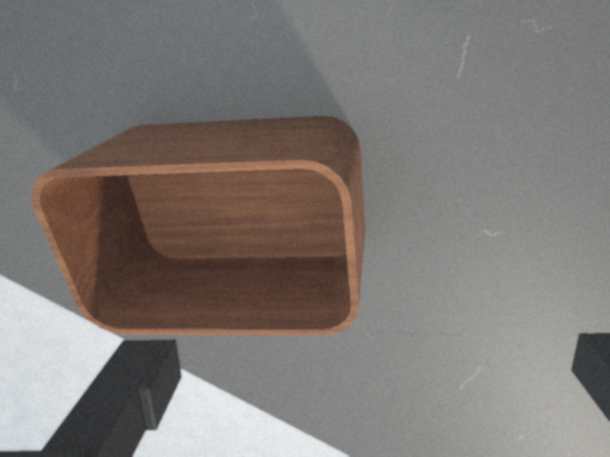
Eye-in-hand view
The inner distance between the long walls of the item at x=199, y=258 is 5.2 centimetres.
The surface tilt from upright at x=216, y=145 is 0°.
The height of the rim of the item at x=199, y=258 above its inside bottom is 4.0 centimetres.
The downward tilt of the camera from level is 59°.
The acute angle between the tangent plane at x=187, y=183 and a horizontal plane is 0°.
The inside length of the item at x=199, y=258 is 8.3 centimetres.
